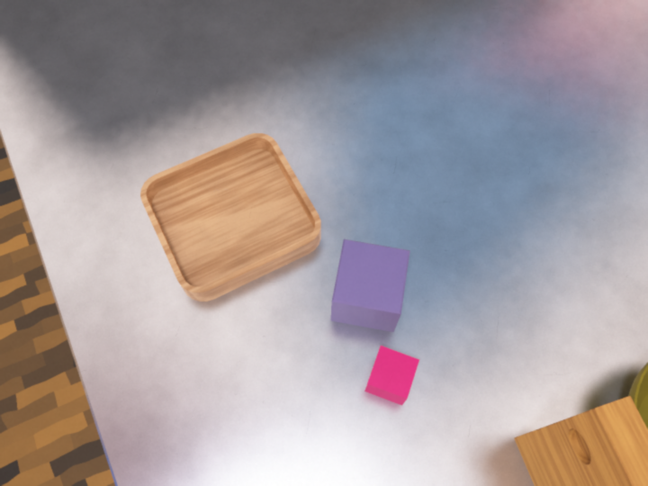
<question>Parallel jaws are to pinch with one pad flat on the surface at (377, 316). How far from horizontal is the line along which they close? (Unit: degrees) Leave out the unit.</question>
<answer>0</answer>
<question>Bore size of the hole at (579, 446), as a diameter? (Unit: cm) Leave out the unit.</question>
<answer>2.0</answer>
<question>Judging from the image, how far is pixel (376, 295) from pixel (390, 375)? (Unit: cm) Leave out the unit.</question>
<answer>5.6</answer>
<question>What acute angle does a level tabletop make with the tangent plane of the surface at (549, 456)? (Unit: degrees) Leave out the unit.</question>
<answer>90</answer>
